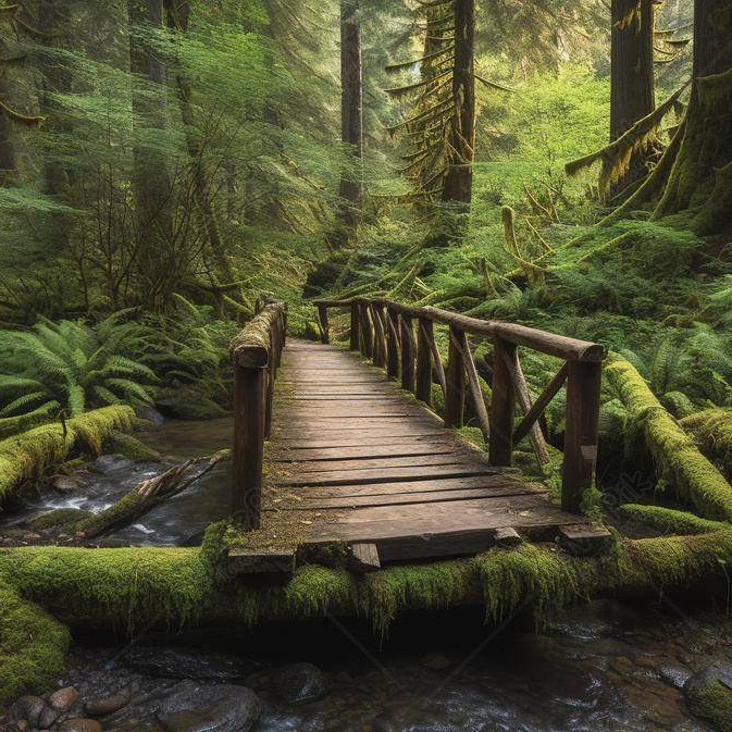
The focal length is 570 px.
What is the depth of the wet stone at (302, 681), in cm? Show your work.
Opposite edges: (272, 683), (326, 684)
Actual size ≈ 27.5 cm
Size in pixels = √((326 - 272)² + (684 - 683)²) = 54 px
Depth = focal length × actual size / size in pixels = 570 × 27.5 / 54 = 290.3 cm
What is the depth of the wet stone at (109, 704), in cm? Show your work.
Opposite edges: (84, 710), (128, 699)
Actual size ≈ 21.2 cm
Size in pixels = √((128 - 84)² + (710 - 699)²) = 45 px
Depth = focal length × actual size / size in pixels = 570 × 21.2 / 45 = 268.5 cm
